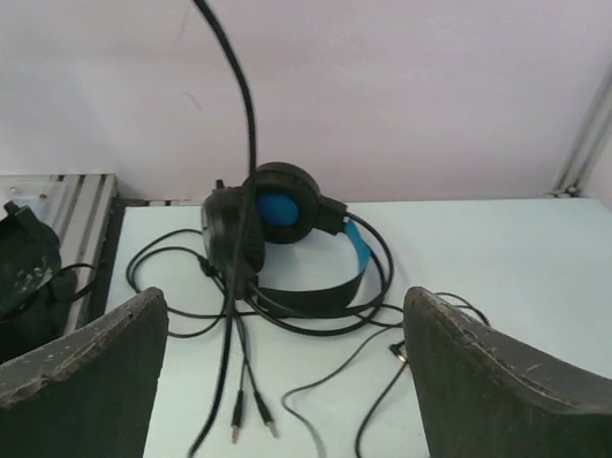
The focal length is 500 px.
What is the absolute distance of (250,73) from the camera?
25.72 inches

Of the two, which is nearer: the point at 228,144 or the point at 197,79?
the point at 197,79

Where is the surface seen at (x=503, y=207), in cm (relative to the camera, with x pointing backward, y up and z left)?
(-73.4, 3.1, -28.6)

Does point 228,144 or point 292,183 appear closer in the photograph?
point 292,183

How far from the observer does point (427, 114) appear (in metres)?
0.730

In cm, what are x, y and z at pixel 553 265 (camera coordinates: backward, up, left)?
(-64.0, -4.7, -31.4)

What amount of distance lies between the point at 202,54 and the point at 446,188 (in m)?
0.436

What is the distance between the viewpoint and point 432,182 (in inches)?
31.84

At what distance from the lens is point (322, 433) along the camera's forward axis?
428 mm

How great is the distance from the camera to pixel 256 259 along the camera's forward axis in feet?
1.703

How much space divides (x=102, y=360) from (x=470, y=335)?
7.4 cm

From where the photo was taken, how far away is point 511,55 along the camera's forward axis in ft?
2.281

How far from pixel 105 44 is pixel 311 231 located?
346 mm

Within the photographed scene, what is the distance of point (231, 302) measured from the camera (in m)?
0.522

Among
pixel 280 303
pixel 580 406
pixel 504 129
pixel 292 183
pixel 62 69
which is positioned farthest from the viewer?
pixel 504 129

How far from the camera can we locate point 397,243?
0.647 m

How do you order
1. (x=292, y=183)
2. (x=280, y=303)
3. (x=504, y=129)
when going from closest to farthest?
1. (x=280, y=303)
2. (x=292, y=183)
3. (x=504, y=129)

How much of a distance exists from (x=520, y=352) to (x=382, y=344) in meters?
0.430

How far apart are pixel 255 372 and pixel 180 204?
34.6cm

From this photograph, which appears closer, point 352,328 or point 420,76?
point 352,328

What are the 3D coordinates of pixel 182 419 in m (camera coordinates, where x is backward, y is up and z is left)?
(-0.424, -0.167, 0.108)

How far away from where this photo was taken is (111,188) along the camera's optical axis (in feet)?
2.248
